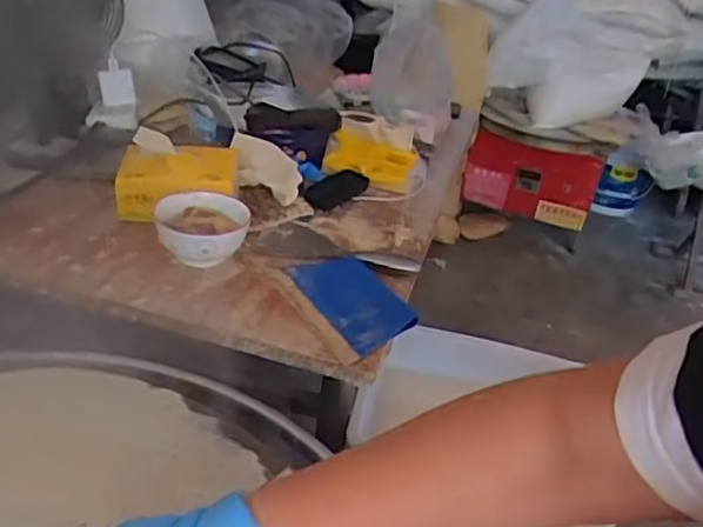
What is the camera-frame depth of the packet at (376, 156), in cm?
120.3
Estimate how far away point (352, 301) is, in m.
0.87
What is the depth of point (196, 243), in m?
0.88
